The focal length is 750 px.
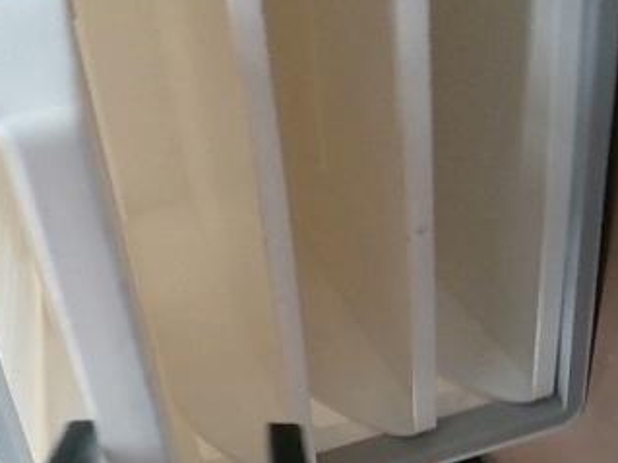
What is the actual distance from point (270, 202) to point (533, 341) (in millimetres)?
172

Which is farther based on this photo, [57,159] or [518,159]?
[518,159]

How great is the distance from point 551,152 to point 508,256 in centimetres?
6.8

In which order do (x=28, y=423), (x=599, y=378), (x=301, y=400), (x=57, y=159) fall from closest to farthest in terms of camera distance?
(x=57, y=159) < (x=28, y=423) < (x=301, y=400) < (x=599, y=378)

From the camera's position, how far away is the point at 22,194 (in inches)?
5.11

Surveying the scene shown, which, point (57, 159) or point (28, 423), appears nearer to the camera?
point (57, 159)

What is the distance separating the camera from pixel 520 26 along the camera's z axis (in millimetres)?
335

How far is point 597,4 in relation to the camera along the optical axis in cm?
30.7

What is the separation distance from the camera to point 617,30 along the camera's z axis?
0.315 metres

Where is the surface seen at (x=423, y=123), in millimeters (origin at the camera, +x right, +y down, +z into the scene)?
(46, -45, 315)

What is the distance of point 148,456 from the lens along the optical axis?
5.90 inches

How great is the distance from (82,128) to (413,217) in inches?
8.81

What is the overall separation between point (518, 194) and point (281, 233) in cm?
13.1

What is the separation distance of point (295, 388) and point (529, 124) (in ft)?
0.528

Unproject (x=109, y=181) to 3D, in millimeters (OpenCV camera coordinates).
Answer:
(-37, -9, 136)

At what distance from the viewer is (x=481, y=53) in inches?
14.06

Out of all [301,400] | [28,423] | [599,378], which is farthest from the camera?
[599,378]

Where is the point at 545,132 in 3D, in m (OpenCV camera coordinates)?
(0.103, -0.044, 0.344)

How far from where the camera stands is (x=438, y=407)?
410 millimetres

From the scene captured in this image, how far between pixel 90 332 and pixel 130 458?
0.094ft

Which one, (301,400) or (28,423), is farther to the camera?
(301,400)

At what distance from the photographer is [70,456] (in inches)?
5.58

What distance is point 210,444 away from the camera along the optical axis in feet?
1.310
